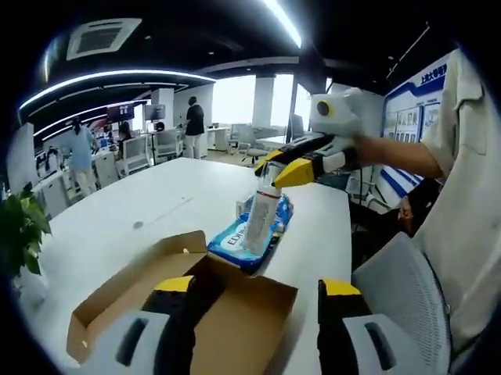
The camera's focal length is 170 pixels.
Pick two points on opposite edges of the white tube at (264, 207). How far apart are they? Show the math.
Actual size ~ 11.8 cm
Endpoints: (252, 253), (276, 163)
Size in pixels = sqrt((276 - 252)**2 + (253 - 163)**2) = 93 px
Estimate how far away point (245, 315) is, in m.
0.24
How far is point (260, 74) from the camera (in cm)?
354.8
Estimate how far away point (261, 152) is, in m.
2.88
